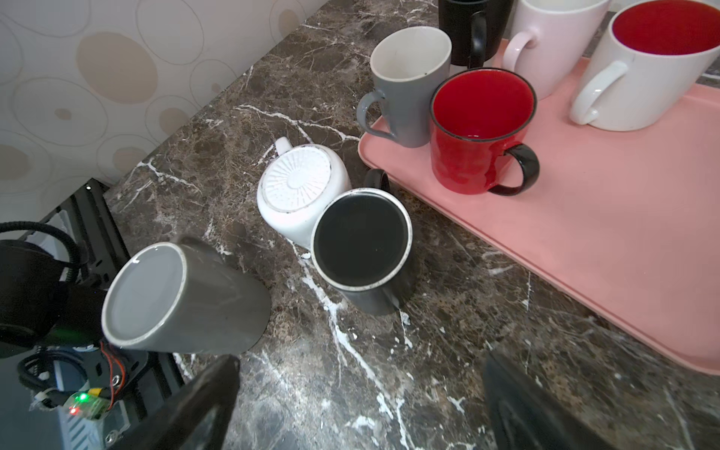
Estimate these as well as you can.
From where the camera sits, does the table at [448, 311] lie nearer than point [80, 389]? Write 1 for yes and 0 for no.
1
